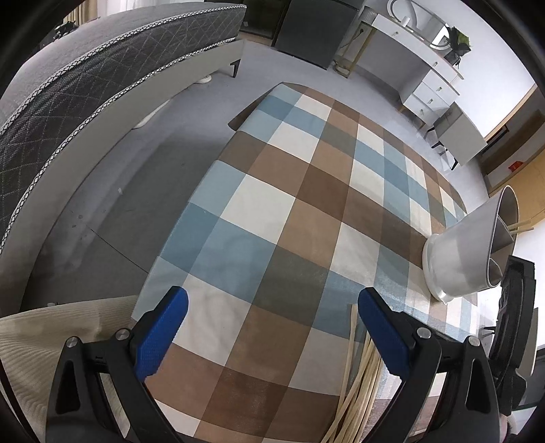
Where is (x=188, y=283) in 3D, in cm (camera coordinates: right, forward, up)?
(-7.4, 17.3, -4.5)

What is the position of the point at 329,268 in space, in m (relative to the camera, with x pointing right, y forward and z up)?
(0.061, 0.216, -0.038)

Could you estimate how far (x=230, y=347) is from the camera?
16.1 cm

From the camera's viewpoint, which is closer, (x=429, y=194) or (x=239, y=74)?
(x=429, y=194)

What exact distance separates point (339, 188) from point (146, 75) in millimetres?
628

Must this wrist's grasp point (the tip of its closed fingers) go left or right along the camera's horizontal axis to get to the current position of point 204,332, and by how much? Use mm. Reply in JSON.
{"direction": "left", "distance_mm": 58}

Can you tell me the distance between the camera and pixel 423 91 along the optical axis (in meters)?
1.069

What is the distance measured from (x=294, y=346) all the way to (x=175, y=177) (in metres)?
0.593

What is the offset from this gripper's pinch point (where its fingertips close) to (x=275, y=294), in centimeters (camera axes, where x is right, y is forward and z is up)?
(0.4, 6.0, -2.3)

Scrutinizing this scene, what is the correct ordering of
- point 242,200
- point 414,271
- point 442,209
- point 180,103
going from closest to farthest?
point 242,200
point 414,271
point 442,209
point 180,103

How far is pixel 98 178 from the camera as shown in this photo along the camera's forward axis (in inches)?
19.95

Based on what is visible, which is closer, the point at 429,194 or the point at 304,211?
the point at 304,211

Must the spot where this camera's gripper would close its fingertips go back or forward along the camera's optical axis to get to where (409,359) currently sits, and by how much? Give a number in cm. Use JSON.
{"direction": "back", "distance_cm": 7.5}

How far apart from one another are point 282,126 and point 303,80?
1.155 metres

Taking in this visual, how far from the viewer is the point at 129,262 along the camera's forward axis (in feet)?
1.523

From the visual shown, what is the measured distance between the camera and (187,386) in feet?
0.446

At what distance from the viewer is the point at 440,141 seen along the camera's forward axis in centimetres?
119.6

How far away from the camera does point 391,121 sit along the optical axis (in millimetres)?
1209

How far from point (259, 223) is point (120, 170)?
2.036 feet

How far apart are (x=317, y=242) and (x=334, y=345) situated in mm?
111

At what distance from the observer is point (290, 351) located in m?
0.173

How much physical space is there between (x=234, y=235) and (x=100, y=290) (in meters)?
0.495

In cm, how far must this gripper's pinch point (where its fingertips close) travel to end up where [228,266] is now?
7.1

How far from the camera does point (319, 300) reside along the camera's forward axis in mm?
199

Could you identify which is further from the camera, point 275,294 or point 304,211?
point 304,211

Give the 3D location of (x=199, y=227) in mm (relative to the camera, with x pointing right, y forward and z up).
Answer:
(-70, 196, 5)

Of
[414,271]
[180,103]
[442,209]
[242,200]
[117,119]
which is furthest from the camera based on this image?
[180,103]
